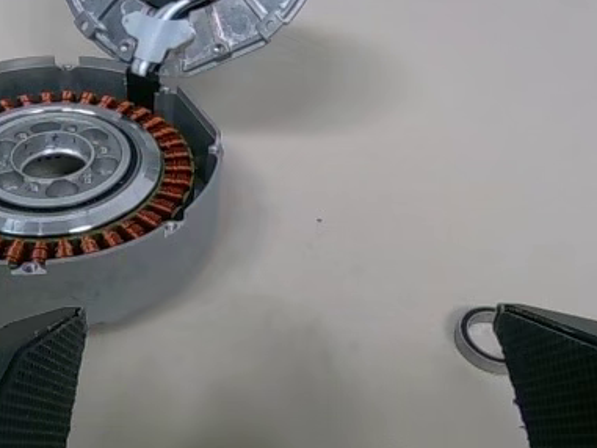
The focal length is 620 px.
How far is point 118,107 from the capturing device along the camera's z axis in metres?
0.187

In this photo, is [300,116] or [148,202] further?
[300,116]

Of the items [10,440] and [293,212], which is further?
[293,212]

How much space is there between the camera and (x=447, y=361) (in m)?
0.159

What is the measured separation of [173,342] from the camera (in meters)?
0.152

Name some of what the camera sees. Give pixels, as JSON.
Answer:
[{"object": "small metal ring", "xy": [483, 339]}]

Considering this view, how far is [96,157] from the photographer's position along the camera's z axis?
16.7 centimetres

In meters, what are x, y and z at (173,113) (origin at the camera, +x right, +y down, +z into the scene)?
(-0.039, -0.034, 0.191)

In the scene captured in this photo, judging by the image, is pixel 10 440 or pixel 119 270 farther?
pixel 119 270

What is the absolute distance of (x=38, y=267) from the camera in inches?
5.19

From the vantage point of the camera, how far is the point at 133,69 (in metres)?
0.191

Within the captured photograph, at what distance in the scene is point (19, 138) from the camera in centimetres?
16.7

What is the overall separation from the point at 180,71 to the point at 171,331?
83 millimetres

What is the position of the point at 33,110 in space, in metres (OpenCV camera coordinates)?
(-0.079, -0.034, 0.177)

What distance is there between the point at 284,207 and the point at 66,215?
0.067m

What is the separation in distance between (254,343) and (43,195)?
66mm

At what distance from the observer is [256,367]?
15.0cm

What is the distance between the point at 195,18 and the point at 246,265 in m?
0.078
